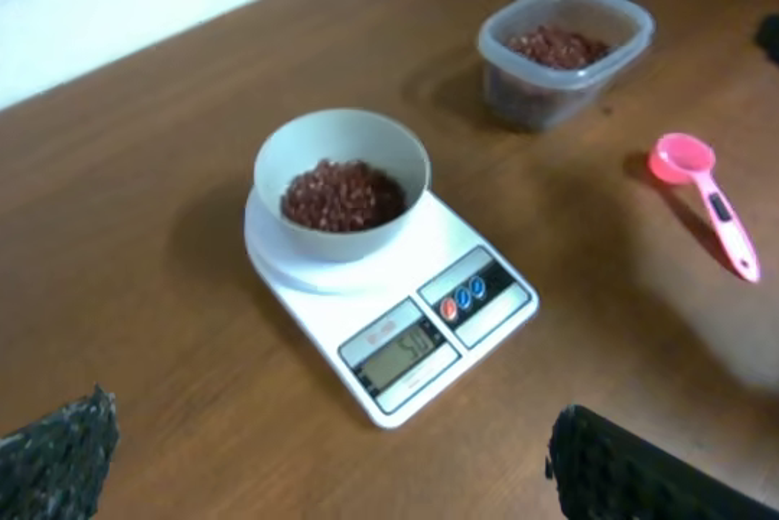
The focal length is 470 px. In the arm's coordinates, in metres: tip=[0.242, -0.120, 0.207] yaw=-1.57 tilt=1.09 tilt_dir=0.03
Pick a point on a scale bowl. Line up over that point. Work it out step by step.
Scale bowl: pixel (338, 135)
Spot straight below the gripper: below the picture
Offset right in the picture ≈ -0.011 m
Offset up in the picture ≈ 0.265 m
Picture right, in the arm's axes = (cos(yaw), sin(yaw)) = (cos(-1.57), sin(-1.57)) = (0.001, -1.000)
Picture up, in the arm's axes = (-sin(yaw), cos(yaw)) = (1.000, 0.001)
Move = offset right × picture right + offset up × picture up = -0.011 × (0.001, -1.000) + 0.265 × (1.000, 0.001) = (0.265, 0.011) m
Goal = tip + move = (0.242, -0.120) + (0.265, 0.011) = (0.507, -0.109) m
Length of the move = √(0.265² + 0.011²) = 0.265 m
Lined up to begin with (within 0.02 m)? 0.265 ≥ 0.02, so no
